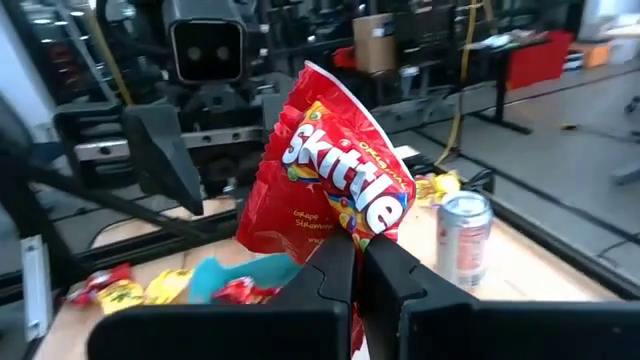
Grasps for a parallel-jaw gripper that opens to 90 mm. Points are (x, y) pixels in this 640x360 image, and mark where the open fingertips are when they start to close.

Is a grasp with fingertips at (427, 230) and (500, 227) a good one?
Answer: Yes

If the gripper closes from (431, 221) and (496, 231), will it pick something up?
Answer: Yes

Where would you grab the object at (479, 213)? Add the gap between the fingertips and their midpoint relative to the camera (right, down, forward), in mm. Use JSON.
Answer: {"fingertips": [[428, 221], [499, 228]], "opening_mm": 86, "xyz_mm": [175, 57, 416]}

